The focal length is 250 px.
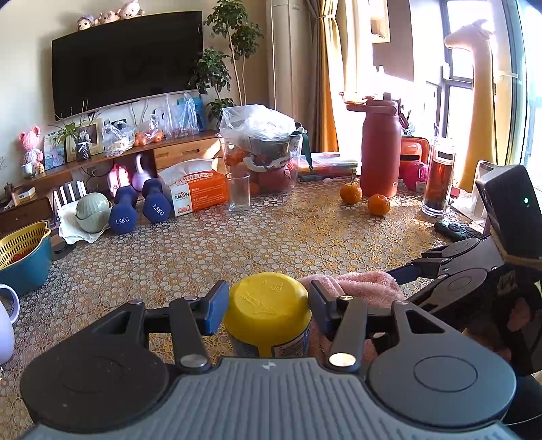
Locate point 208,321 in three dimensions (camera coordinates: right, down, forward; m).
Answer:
(-0.023, 0.038, 0.093)

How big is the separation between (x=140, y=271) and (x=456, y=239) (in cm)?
57.5

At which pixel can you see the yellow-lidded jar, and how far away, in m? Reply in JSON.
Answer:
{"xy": [267, 313], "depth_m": 0.136}

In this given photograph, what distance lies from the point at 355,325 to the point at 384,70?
264.6 cm

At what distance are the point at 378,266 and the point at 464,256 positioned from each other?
7.84 inches

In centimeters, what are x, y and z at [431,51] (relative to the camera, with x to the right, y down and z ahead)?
(170.5, -181.8, 175.6)

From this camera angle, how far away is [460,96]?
1.958 metres

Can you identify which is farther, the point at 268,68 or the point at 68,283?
the point at 268,68

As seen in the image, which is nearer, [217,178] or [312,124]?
[217,178]

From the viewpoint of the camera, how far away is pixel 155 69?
1.421m

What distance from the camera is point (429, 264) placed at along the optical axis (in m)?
0.198

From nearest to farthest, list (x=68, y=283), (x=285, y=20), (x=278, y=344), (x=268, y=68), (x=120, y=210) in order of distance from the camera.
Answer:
1. (x=278, y=344)
2. (x=68, y=283)
3. (x=120, y=210)
4. (x=285, y=20)
5. (x=268, y=68)

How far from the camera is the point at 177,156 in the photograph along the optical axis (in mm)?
1561

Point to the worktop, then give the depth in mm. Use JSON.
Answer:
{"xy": [271, 243], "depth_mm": 430}

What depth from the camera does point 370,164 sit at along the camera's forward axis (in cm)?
56.6

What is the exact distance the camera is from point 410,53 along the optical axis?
171.2 centimetres

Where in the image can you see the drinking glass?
(238, 191)

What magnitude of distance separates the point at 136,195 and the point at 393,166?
633 mm

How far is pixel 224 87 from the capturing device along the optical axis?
5.407 ft

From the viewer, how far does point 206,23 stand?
4.354 feet
